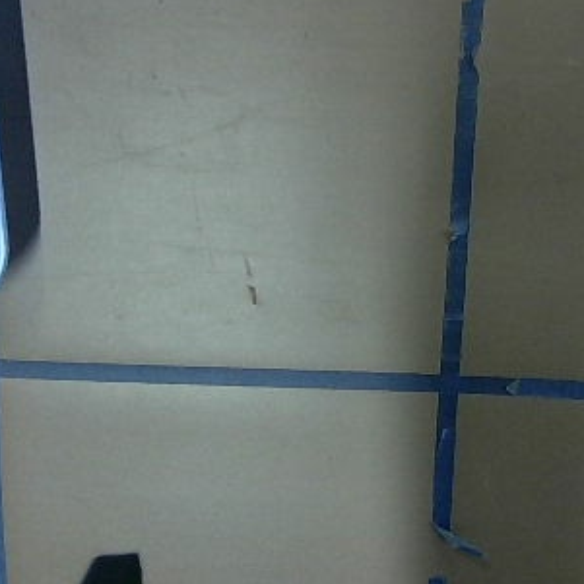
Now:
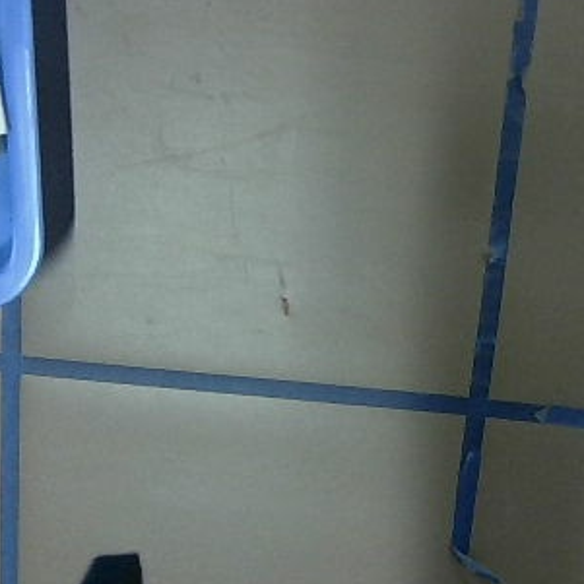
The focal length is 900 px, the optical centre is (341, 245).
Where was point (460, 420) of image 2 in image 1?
[433, 397]
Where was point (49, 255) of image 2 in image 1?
[16, 257]
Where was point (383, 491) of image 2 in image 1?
[362, 474]
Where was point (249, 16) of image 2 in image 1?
[201, 10]
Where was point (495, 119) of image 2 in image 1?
[450, 99]
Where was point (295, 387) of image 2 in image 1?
[270, 375]
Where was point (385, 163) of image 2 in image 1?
[344, 149]
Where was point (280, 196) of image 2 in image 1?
[243, 187]
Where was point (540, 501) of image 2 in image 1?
[518, 475]
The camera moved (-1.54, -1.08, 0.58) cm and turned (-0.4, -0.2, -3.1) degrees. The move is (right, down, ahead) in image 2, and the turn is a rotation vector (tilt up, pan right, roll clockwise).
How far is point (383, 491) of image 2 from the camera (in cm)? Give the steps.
Same point in image 1: (362, 474)
Lens distortion: small
Without the rotation = (362, 474) rotated by (0.4, 0.2, 3.1) degrees = (353, 468)
Shift in x = 353 - 383 = -30 px
Pixels from centre = 353 - 341 = 12 px
Depth = (focal length * move right - pixels from centre * move ahead) / shift = (900 * (-1.54) - 12 * 0.58) / (-30) = (-1386 - 6.96) / (-30) = -1392.96 / (-30) = 46.4 cm
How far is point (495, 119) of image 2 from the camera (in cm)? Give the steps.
Same point in image 1: (450, 99)
Lens distortion: small
Without the rotation = (450, 99) rotated by (0.4, 0.2, 3.1) degrees = (461, 99)
Shift in x = 461 - 495 = -34 px
Pixels from centre = 461 - 341 = 120 px
Depth = (focal length * move right - pixels from centre * move ahead) / shift = (900 * (-1.54) - 120 * 0.58) / (-34) = (-1386 - 69.6) / (-34) = -1455.6 / (-34) = 42.8 cm
